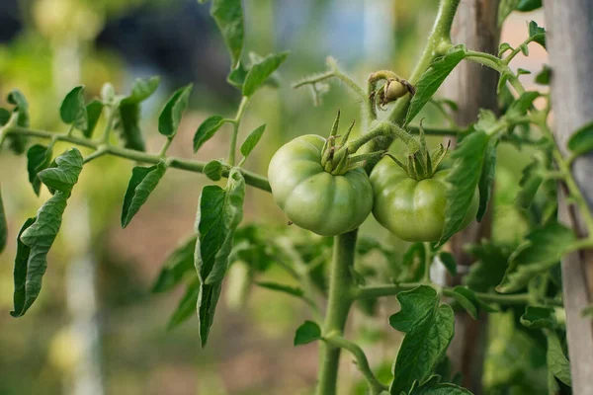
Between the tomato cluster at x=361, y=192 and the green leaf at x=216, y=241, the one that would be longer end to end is the tomato cluster.
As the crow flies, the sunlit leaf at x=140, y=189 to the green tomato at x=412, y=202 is 6.3 inches.
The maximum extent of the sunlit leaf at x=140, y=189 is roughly 1.8 inches.
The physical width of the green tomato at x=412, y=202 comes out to 2.4 inches.
